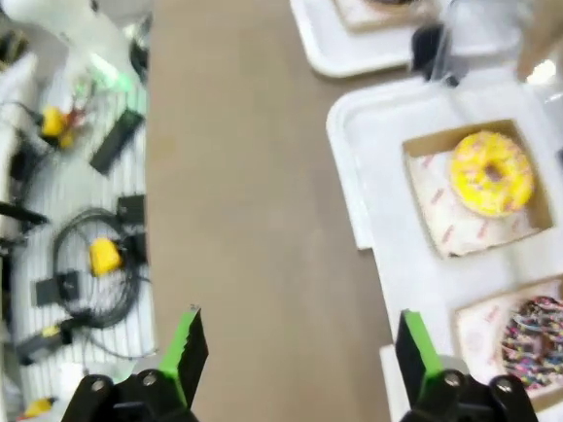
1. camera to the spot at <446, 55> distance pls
Approximately 324 millimeters
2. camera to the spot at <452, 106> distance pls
Approximately 376 millimeters
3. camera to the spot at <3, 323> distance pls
Approximately 615 millimeters
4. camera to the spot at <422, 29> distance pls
Approximately 347 millimeters
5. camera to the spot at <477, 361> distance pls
Approximately 292 millimeters
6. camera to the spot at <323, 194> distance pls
Approximately 390 millimeters
